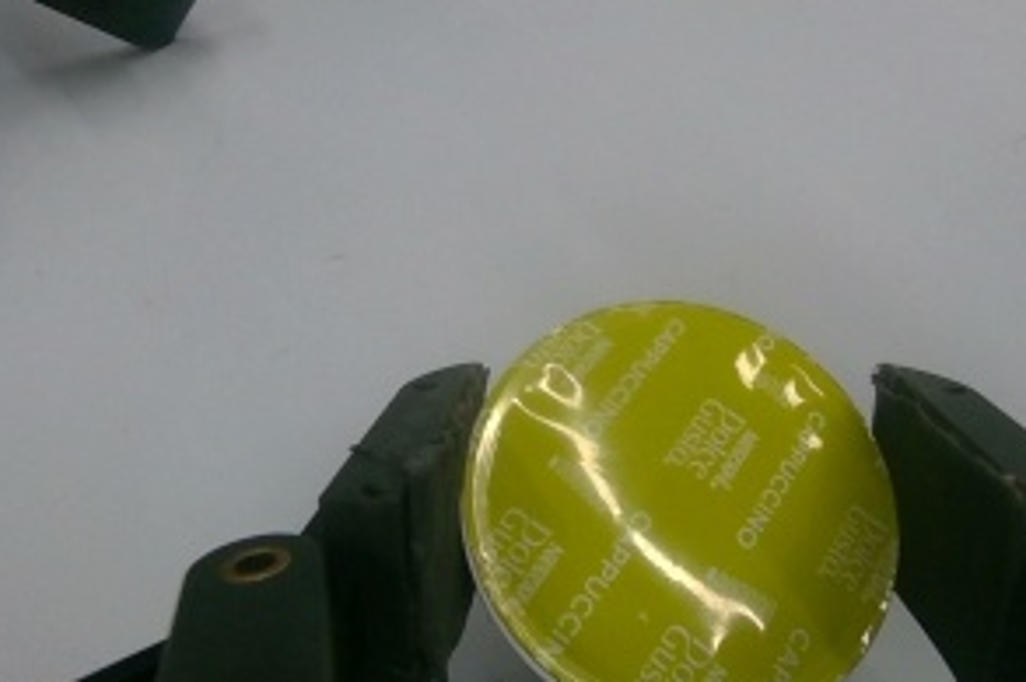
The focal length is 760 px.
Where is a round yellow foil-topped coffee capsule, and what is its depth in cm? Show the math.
Position in the image: (677, 515)
Edge pixels: (463, 519), (894, 519)
Apparent size = 894 − 463 = 431 px
Physical size ≈ 4.9 cm
Depth = focal length × physical size ÷ apparent size = 760 × 4.9 ÷ 431 = 8.6 cm
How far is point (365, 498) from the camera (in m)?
0.068
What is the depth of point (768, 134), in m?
0.188
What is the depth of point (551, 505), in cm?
8.3
